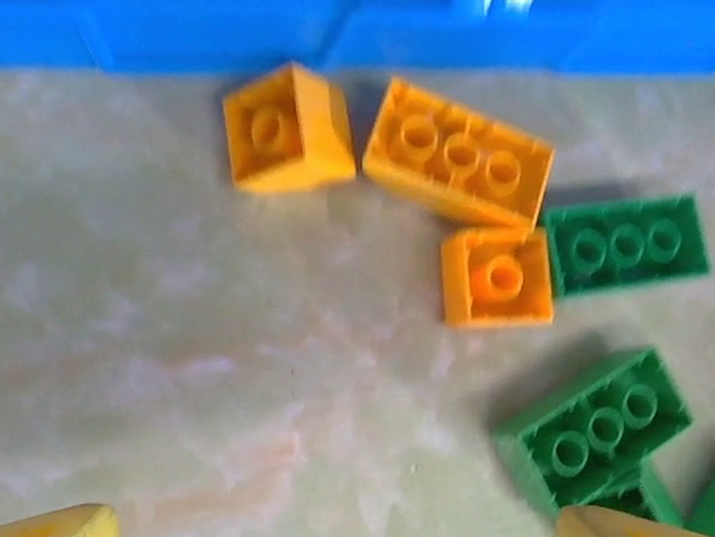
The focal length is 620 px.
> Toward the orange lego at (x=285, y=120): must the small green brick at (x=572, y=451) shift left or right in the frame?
left
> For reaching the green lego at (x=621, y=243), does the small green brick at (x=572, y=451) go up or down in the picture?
up
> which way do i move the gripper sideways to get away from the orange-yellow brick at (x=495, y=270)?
left
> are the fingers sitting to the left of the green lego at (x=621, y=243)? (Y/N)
Y
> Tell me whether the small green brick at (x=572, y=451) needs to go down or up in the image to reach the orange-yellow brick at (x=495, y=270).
up
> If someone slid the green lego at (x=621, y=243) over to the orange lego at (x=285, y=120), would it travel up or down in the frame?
up
